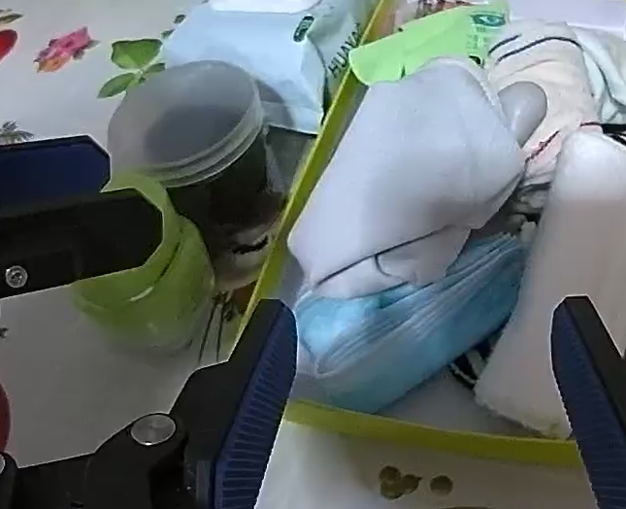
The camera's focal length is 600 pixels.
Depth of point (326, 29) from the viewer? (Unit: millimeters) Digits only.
263
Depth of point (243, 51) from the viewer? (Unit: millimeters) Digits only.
263
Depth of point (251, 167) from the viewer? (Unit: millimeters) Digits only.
237
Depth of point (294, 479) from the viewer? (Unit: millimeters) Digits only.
194
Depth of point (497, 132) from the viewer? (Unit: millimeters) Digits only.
175
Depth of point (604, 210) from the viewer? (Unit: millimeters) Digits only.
170
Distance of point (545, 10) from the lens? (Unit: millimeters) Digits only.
310
